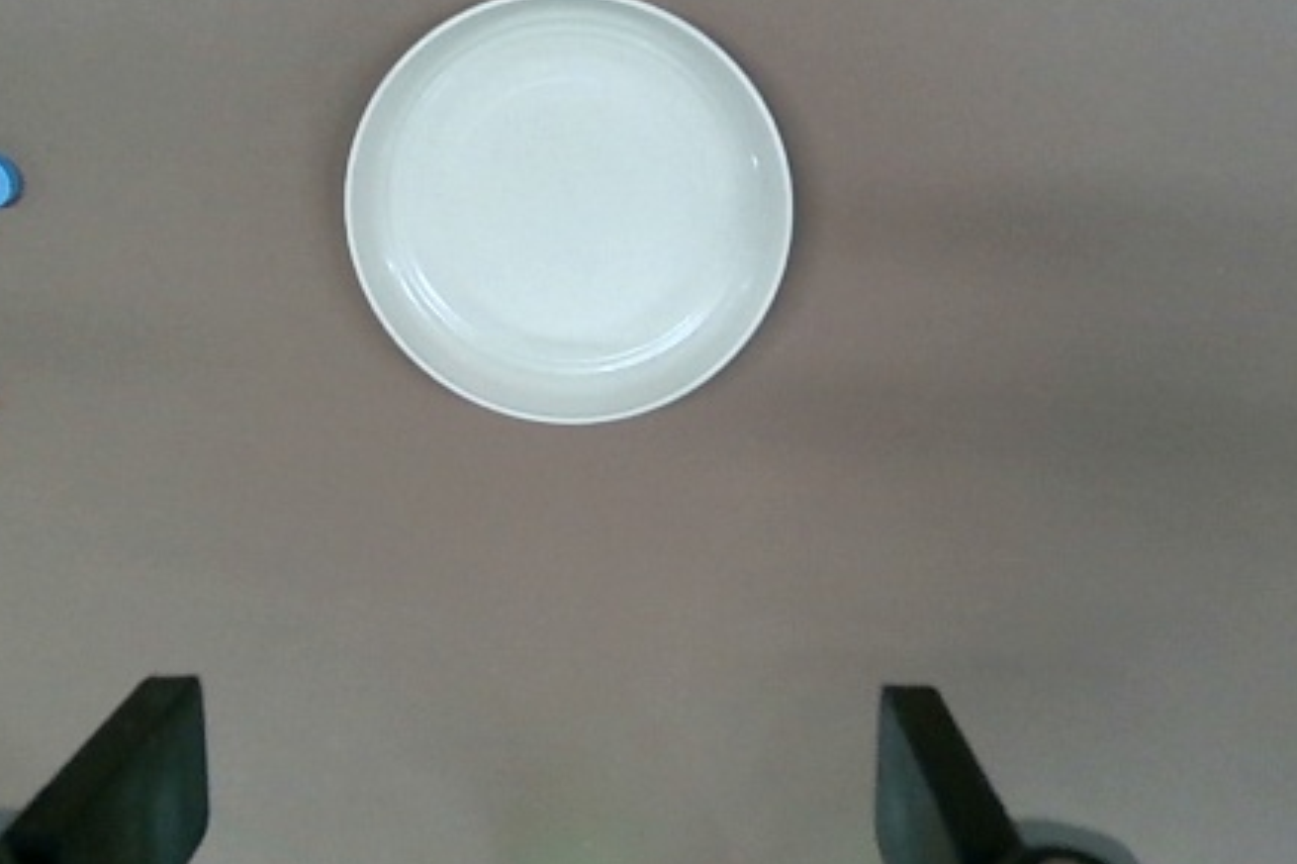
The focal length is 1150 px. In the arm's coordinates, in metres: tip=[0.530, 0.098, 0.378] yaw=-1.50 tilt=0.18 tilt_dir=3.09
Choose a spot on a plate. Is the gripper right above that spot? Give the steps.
Plate: pixel (571, 182)
Spot straight below the gripper: (612, 185)
Offset right in the image ≈ -0.018 m
Offset up in the image ≈ 0.000 m
Image right, in the arm's axes = (cos(yaw), sin(yaw)) = (cos(-1.50), sin(-1.50)) = (0.071, -0.997)
Image up, in the arm's axes = (-sin(yaw), cos(yaw)) = (0.997, 0.071)
Move = offset right × image right + offset up × image up = -0.018 × (0.071, -0.997) + 0.000 × (0.997, 0.071) = (-0.001, 0.018) m
Target = tip + move = (0.530, 0.098) + (-0.001, 0.018) = (0.529, 0.116) m
Length of the move = √((-0.001)² + 0.018²) = 0.018 m
Lined up (within 0.02 m)? 0.018 < 0.02, so yes
